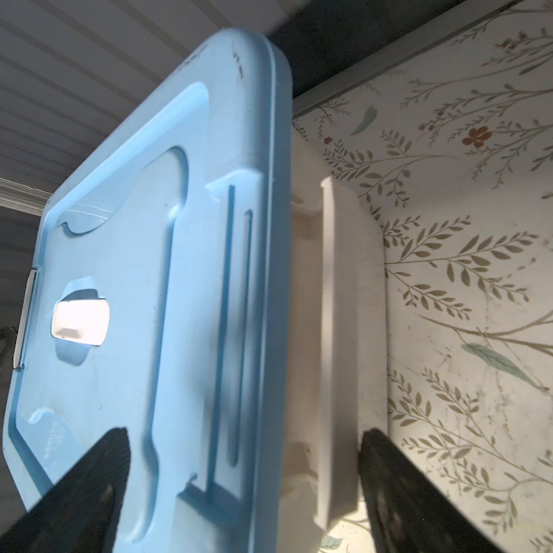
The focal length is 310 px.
Which way is the blue lid at <164, 237>, left or right of the gripper jaws? left
How much further along its pointing direction must the tool tip go to reach the level of the blue lid at <164, 237>? Round it. 3 in
